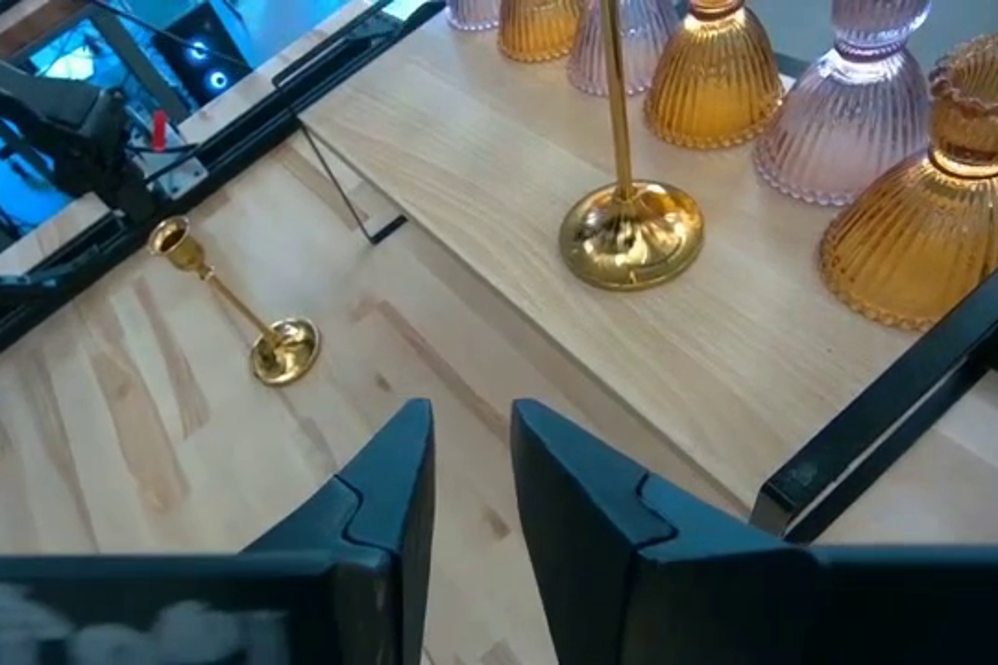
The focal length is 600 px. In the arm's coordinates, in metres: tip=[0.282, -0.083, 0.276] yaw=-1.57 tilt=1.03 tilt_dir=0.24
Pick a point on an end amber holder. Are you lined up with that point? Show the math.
End amber holder: pixel (924, 233)
Spot straight below the gripper: (637, 650)
Error right in the picture ≈ 0.137 m
Error up in the picture ≈ 0.104 m
Picture right, in the arm's axes = (cos(yaw), sin(yaw)) = (cos(-1.57), sin(-1.57)) = (0.001, -1.000)
Picture up, in the arm's axes = (-sin(yaw), cos(yaw)) = (1.000, 0.001)
Move = error right × picture right + error up × picture up = 0.137 × (0.001, -1.000) + 0.104 × (1.000, 0.001) = (0.104, -0.137) m
Target = tip + move = (0.282, -0.083) + (0.104, -0.137) = (0.386, -0.220) m
Length of the move = √(0.104² + (-0.137)²) = 0.172 m
Lined up (within 0.02 m)? 0.172 ≥ 0.02, so no
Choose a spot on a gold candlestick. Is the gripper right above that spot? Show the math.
Gold candlestick: pixel (285, 351)
Spot straight below the gripper: (637, 650)
Error right in the picture ≈ -0.242 m
Error up in the picture ≈ 0.236 m
Picture right, in the arm's axes = (cos(yaw), sin(yaw)) = (cos(-1.57), sin(-1.57)) = (0.001, -1.000)
Picture up, in the arm's axes = (-sin(yaw), cos(yaw)) = (1.000, 0.001)
Move = error right × picture right + error up × picture up = -0.242 × (0.001, -1.000) + 0.236 × (1.000, 0.001) = (0.236, 0.242) m
Target = tip + move = (0.282, -0.083) + (0.236, 0.242) = (0.518, 0.159) m
Length of the move = √(0.236² + 0.242²) = 0.338 m
Lined up (within 0.02 m)? 0.338 ≥ 0.02, so no
